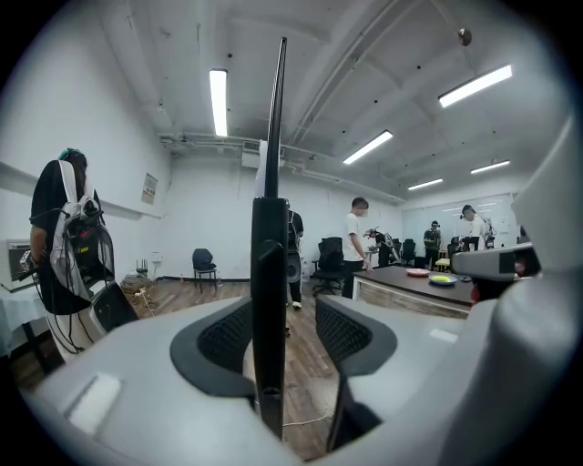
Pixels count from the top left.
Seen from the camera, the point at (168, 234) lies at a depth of 2.60m.
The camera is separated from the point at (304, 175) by 3.51m.
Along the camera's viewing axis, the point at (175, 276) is 2.59m out.
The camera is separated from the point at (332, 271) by 2.72m.
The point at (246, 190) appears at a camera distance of 3.31m.
